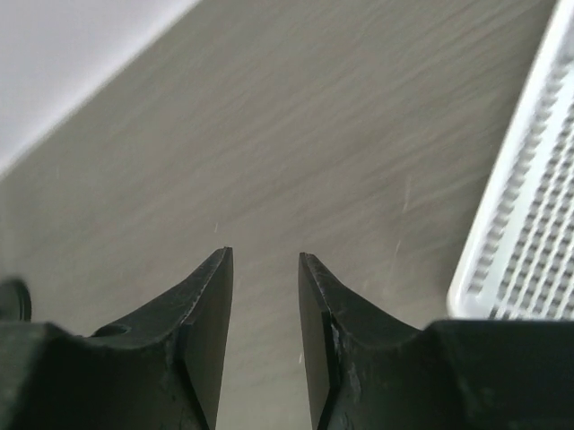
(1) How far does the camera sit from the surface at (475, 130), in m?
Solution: The surface at (475, 130) sits about 0.293 m away.
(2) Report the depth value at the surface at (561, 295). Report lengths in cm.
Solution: About 25.4 cm from the camera.
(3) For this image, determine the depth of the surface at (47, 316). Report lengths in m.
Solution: The depth is 0.532 m.
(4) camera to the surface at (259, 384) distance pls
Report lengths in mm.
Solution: About 352 mm from the camera.
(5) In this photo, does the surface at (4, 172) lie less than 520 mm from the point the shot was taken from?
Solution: No.
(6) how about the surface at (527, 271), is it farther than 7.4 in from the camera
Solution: Yes.
